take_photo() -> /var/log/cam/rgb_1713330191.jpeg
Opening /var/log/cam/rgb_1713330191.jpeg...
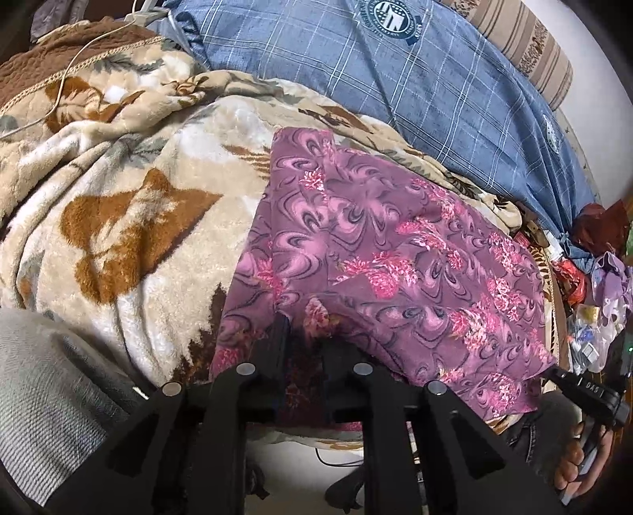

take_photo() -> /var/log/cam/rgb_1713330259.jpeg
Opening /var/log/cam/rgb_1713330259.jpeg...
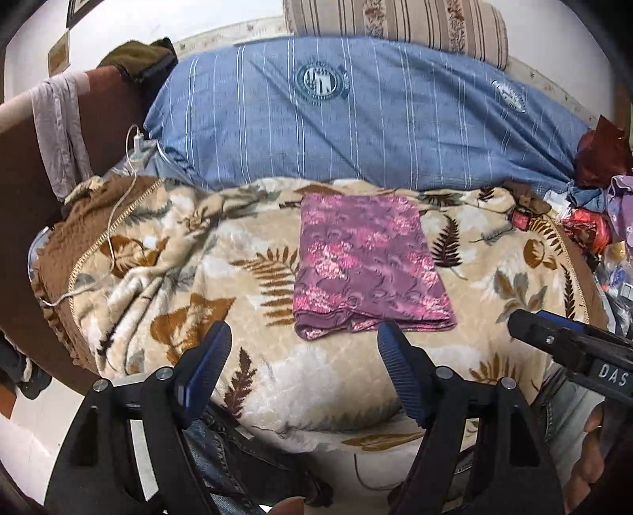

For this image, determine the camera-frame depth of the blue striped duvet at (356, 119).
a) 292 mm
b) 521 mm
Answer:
b
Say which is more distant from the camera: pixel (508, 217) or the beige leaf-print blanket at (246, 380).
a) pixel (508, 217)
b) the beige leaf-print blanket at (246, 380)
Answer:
a
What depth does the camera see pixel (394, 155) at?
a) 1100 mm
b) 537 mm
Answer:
b
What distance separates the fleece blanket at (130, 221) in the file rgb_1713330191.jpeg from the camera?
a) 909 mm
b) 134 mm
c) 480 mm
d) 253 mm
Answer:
b
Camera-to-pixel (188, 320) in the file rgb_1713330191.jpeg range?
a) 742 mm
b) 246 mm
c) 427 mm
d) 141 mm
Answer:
d
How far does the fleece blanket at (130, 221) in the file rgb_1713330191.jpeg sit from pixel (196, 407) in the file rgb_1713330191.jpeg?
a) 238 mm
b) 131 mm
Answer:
b
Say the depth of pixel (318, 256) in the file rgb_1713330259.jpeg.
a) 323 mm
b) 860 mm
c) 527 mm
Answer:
a
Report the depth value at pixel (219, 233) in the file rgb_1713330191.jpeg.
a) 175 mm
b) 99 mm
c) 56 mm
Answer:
a
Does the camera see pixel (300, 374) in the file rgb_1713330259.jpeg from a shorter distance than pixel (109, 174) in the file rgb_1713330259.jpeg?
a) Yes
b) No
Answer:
a
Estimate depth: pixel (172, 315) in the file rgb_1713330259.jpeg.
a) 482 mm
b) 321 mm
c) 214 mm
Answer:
b
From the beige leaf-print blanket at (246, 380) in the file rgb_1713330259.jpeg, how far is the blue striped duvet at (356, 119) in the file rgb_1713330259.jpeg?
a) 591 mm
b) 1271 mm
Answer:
a
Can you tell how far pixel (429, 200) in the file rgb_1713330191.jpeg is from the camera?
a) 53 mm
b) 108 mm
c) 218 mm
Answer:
c
